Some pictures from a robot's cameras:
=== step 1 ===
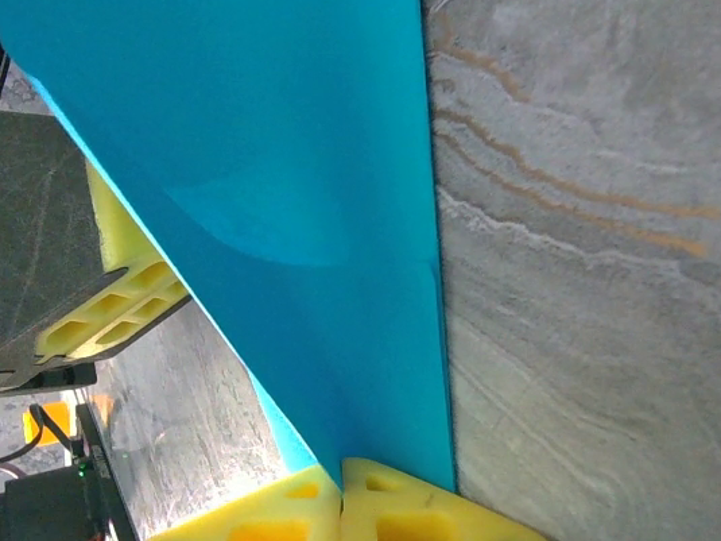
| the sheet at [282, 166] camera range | 78 mm. |
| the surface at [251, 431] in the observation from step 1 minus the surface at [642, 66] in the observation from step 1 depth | 93 mm. |
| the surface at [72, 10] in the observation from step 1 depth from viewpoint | 70 mm. |
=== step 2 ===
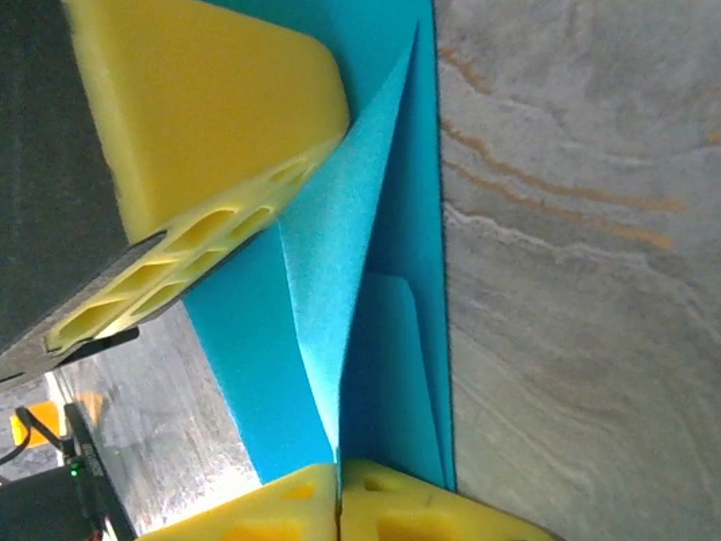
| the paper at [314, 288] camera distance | 94 mm. |
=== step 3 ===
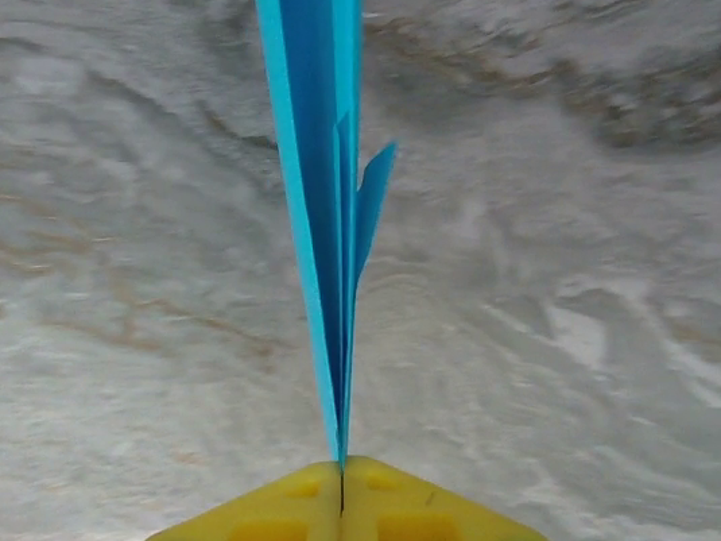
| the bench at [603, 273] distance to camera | 235 mm. |
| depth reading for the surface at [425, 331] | 216 mm. |
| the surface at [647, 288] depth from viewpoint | 239 mm. |
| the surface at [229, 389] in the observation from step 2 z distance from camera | 137 mm. |
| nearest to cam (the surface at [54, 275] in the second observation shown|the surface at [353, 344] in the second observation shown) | The surface at [54, 275] in the second observation shown. |
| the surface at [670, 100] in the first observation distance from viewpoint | 54 mm. |
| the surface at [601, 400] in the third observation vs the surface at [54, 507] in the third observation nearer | The surface at [54, 507] in the third observation. |
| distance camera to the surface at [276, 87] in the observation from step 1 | 78 mm. |
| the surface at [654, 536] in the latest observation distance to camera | 234 mm. |
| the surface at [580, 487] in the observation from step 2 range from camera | 63 mm. |
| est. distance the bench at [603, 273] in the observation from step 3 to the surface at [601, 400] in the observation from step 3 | 55 mm. |
